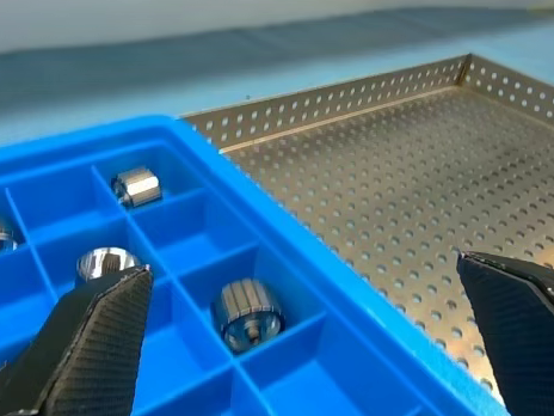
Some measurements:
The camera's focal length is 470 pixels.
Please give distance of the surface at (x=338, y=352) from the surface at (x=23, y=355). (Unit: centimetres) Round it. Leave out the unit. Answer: 18
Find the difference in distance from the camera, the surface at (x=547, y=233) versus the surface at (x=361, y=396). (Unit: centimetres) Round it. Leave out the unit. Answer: 15
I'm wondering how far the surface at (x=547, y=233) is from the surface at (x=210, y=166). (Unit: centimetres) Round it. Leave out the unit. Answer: 27
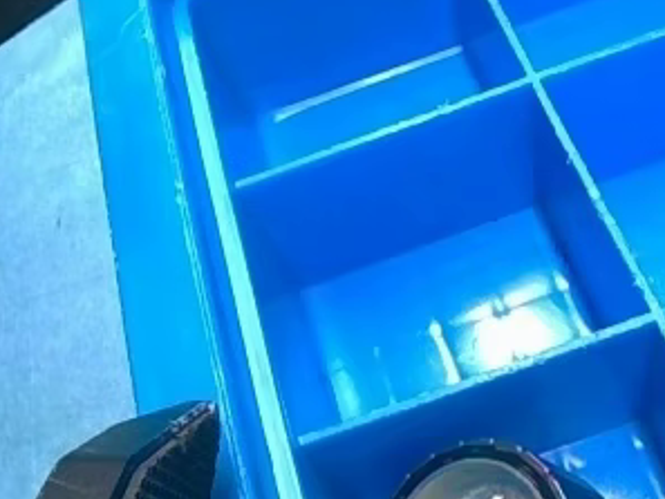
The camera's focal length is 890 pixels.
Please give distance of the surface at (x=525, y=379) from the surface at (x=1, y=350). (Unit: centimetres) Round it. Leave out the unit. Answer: 13
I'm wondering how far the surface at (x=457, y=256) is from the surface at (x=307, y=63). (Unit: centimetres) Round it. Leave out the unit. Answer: 6
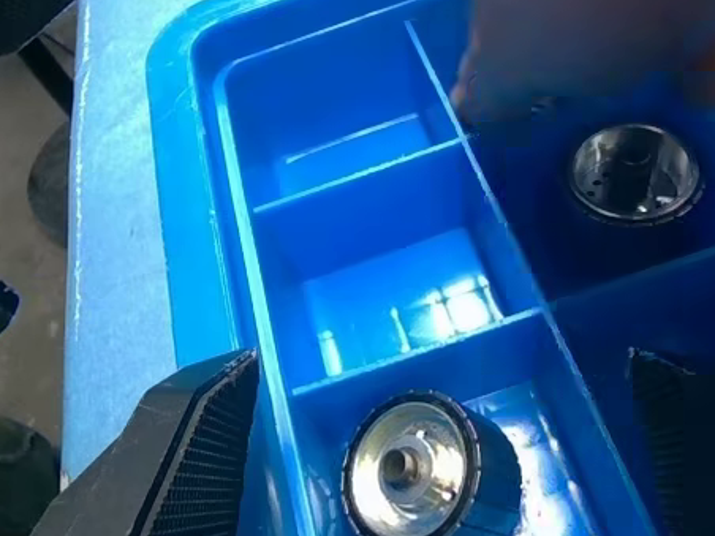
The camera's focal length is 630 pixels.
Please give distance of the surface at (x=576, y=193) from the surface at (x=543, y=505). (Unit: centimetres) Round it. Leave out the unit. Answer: 7
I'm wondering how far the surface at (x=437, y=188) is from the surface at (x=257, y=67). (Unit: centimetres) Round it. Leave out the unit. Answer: 6
